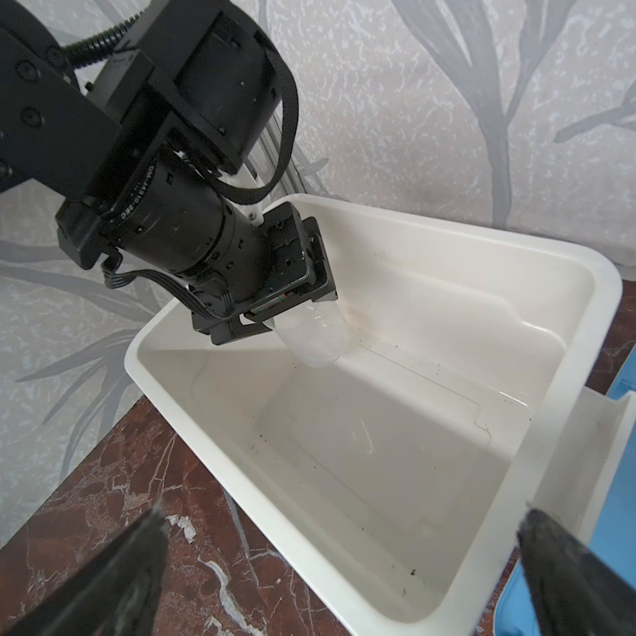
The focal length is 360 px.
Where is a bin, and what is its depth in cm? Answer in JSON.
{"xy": [608, 286], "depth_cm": 20.5}
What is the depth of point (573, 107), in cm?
35.1
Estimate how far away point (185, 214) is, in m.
0.18
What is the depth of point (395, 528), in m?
0.32
